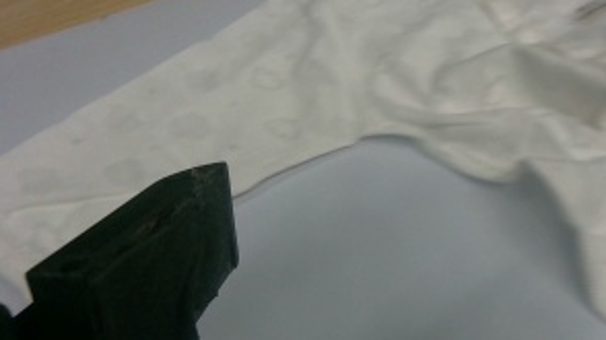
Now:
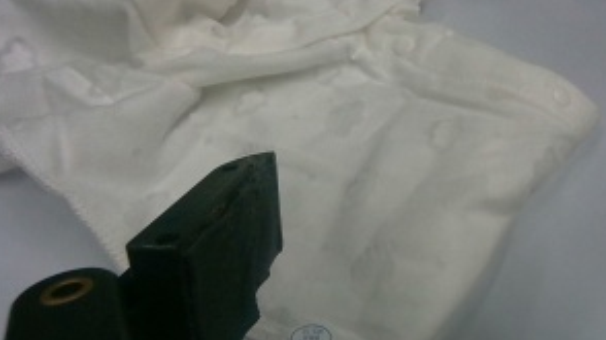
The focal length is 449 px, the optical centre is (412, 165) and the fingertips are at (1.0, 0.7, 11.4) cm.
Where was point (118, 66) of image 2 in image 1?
[589, 130]
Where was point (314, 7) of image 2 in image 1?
out of view
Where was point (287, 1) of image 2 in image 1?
out of view
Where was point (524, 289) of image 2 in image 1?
out of view
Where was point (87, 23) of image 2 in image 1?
[567, 86]
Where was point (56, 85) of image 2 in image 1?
[546, 130]
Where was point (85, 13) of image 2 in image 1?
[572, 79]
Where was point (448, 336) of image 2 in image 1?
out of view
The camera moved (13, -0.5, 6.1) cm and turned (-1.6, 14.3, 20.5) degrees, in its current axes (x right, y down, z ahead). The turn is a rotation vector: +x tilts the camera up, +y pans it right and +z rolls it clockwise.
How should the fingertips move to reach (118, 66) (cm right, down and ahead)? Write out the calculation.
Same point in image 1: (589, 130)
Lens distortion: small
Corrected for the turn = (589, 130) rotated by (1.6, -14.3, -20.5) degrees = (448, 83)
Parallax in x = 448 - 118 = 330 px
Pixels from centre = 448 - 412 = 36 px
Depth = (focal length * move right - pixels from centre * move ahead) / parallax = (449 * 13 - 36 * 6.1) / 330 = (5837 - 219.6) / 330 = 5617.4 / 330 = 17.0 cm
Right of the camera = (x - centre x) * depth / focal length = (118 - 412) * 17.0 / 449 = -11.1 cm
Down from the camera = (y - centre y) * depth / focal length = (66 - 165) * 17.0 / 449 = -3.7 cm
From the fingertips = (right, down, depth) - fingertips = (-11.1, -3.7, 17.0) - (1.0, 0.7, 11.4) = (-12.1, -4.4, 5.6) cm
Between the fingers? no
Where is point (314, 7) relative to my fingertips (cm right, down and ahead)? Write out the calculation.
Same point in image 1: out of view, so can't triangulate
Estimated depth ~ 21.9 cm
Right of the camera = (x - centre x) * depth / focal length = (314 - 412) * 21.9 / 449 = -4.8 cm
Down from the camera = (y - centre y) * depth / focal length = (7 - 165) * 21.9 / 449 = -7.7 cm
From the fingertips = (right, down, depth) - fingertips = (-4.8, -7.7, 21.9) - (1.0, 0.7, 11.4) = (-5.8, -8.4, 10.5) cm
Between the fingers? no
